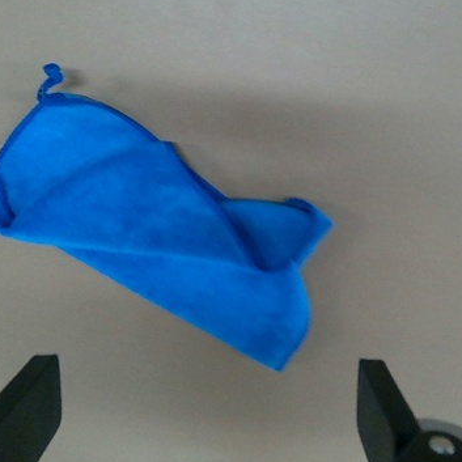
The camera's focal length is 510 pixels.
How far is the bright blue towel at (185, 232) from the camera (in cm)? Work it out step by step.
Physical span: about 26.8 cm
Opposite edges: (9, 139), (305, 296)
Span in the image = sqrt((305 - 9)^2 + (296 - 139)^2) = 335 px
Depth = focal length * physical span / span in the image = 510 * 26.8 / 335 = 40.8 cm
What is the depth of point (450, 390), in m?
0.461
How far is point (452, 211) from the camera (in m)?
0.414
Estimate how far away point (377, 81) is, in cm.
38.4
